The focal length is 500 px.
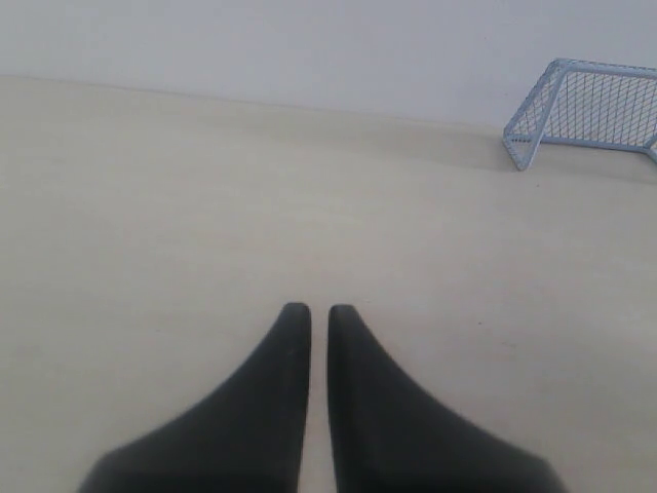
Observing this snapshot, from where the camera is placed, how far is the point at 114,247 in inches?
16.10

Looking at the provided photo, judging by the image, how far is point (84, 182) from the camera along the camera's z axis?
48.3 centimetres

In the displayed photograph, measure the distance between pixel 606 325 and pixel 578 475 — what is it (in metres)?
0.134

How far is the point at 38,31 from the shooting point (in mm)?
648

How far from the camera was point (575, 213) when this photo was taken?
0.503 metres

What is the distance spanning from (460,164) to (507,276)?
19.9 centimetres

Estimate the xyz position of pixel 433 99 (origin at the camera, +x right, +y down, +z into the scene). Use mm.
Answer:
(140, -163, 664)

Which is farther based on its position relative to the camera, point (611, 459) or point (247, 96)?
point (247, 96)

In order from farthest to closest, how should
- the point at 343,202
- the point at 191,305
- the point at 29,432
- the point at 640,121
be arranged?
1. the point at 640,121
2. the point at 343,202
3. the point at 191,305
4. the point at 29,432

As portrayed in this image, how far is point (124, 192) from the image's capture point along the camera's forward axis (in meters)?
0.474

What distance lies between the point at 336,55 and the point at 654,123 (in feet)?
1.315

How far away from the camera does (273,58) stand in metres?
0.646

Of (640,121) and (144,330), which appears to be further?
(640,121)

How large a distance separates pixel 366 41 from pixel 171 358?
454mm

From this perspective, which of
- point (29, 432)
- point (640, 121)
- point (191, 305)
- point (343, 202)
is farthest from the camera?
point (640, 121)

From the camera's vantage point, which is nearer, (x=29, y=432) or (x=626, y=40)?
(x=29, y=432)

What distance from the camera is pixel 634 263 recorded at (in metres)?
0.438

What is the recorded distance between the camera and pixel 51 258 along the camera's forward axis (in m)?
0.393

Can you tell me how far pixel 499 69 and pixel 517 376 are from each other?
430 mm

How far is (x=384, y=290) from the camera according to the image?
0.387m

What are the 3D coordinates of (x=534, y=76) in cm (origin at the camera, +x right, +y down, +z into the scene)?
(26.0, -18.4, 63.7)

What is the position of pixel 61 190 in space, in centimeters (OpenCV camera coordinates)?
(-24.4, -3.0, 46.8)

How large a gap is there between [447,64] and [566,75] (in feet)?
0.494
